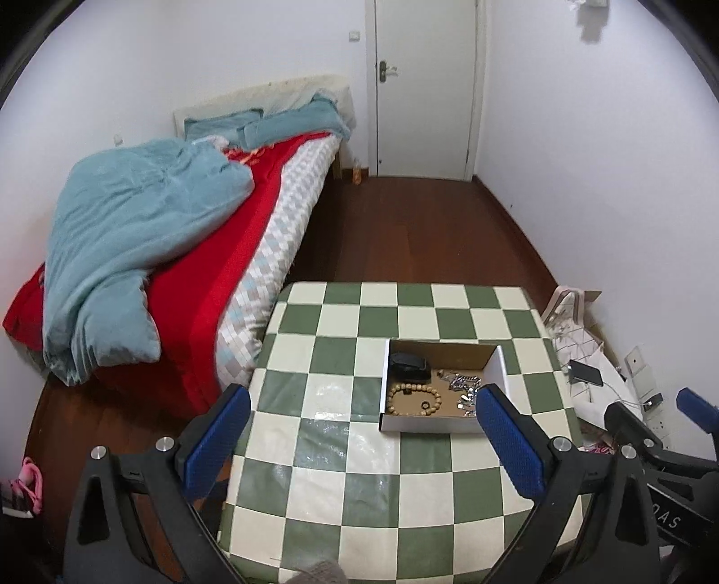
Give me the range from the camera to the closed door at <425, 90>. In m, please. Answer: 1.630 m
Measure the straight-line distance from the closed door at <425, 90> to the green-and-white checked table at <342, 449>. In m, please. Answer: 2.330 m
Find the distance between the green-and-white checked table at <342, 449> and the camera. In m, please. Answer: 0.354 m
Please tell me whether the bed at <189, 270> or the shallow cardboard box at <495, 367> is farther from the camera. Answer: the bed
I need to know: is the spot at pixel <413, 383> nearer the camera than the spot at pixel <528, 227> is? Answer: yes
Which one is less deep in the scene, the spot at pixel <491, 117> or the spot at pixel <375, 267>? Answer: the spot at pixel <375, 267>
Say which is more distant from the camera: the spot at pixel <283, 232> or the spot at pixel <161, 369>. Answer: the spot at pixel <283, 232>
